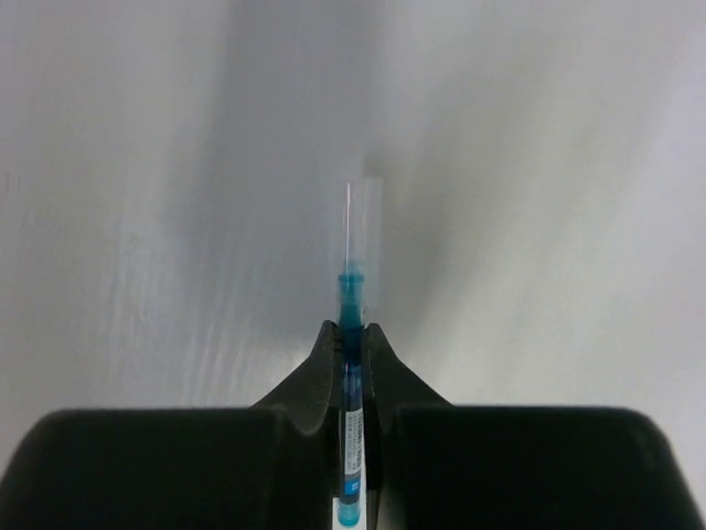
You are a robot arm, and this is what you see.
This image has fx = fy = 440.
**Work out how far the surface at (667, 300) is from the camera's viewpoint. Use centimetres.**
17 centimetres.

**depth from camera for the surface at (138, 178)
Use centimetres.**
14 centimetres.

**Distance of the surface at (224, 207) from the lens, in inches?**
6 inches.

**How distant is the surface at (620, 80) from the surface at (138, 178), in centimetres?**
17 centimetres.

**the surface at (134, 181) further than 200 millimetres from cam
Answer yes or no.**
No.

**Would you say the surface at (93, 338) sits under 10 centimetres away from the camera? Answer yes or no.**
No.

